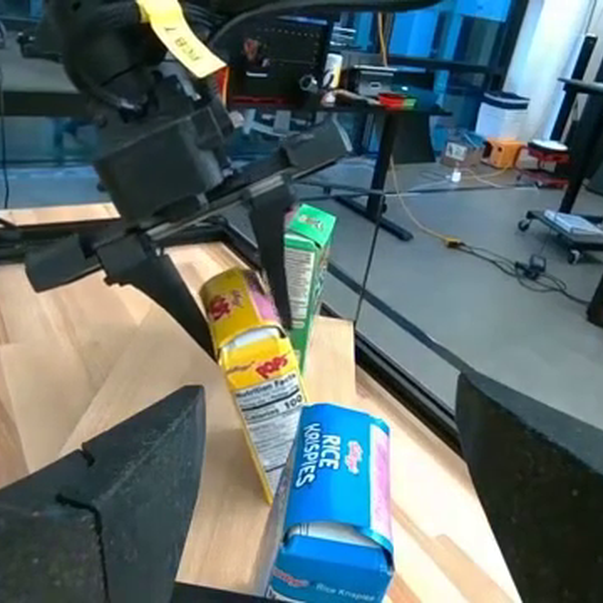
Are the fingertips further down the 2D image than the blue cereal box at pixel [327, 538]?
No.
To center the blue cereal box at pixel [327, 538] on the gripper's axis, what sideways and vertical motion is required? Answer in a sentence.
You'd move 0.4 centimeters right and 7.4 centimeters down.
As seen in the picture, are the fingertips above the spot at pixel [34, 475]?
Yes.
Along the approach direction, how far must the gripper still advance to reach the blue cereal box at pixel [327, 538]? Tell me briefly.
3.8 centimeters forward.
